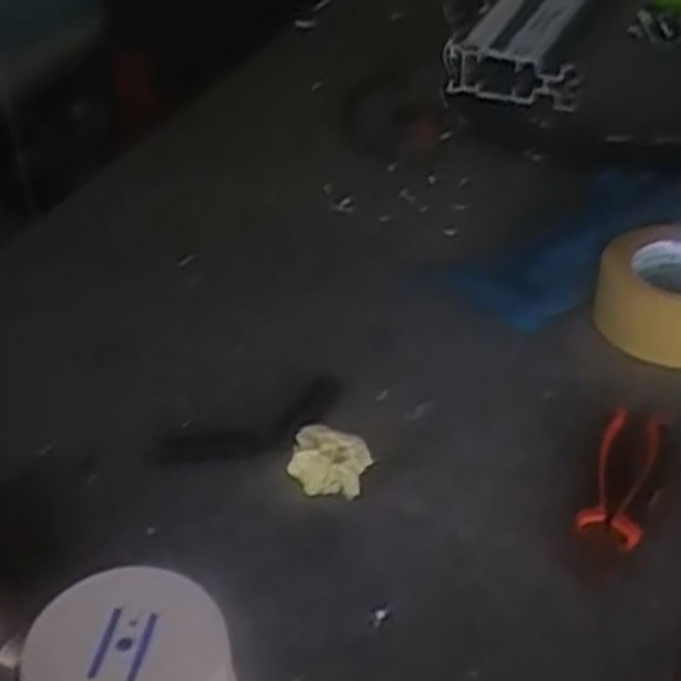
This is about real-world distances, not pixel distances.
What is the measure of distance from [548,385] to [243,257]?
0.287 metres

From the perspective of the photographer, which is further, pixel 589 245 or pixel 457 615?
pixel 589 245

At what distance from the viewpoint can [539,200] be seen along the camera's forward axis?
885 millimetres

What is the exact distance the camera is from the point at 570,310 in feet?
2.430

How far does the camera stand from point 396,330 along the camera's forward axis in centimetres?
73.3

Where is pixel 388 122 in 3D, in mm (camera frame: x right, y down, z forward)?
(45, -208, 943)

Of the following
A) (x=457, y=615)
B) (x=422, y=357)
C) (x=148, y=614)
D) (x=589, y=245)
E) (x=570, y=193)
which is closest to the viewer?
(x=148, y=614)

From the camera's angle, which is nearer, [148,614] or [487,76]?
[148,614]

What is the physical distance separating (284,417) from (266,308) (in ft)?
0.497

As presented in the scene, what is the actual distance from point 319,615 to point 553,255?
0.393 m

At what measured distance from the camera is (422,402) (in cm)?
67.9

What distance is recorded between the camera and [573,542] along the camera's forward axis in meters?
0.568

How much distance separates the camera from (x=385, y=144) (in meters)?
0.914

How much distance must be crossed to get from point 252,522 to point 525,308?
28.4cm

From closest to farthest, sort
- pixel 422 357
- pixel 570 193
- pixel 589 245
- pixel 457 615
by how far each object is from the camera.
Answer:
pixel 457 615 < pixel 422 357 < pixel 589 245 < pixel 570 193

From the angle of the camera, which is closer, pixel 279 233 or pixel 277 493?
pixel 277 493

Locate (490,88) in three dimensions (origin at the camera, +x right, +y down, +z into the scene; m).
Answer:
(0.073, -0.124, 0.490)

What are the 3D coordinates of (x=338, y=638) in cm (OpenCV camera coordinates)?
(-0.1, 15.9, 51.8)

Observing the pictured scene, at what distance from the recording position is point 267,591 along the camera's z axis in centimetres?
53.9

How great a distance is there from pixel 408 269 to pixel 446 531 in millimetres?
279

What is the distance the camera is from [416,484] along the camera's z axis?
609mm

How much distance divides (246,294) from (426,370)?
0.597 feet

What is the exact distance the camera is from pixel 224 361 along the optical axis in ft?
2.353
